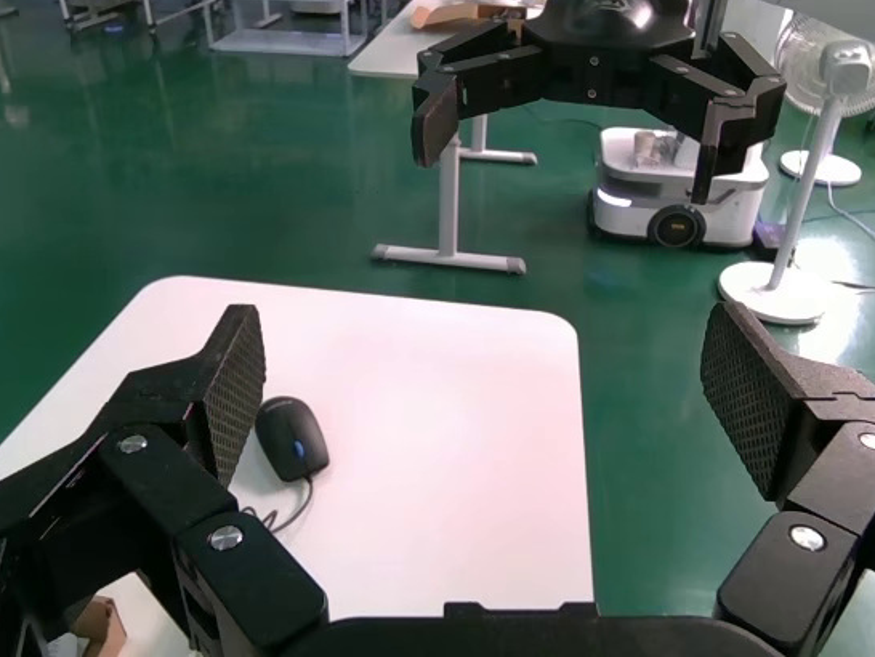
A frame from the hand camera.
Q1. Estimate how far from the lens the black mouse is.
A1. 62.5 cm

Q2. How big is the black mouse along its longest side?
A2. 7.7 cm

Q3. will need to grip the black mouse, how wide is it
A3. 5.4 cm

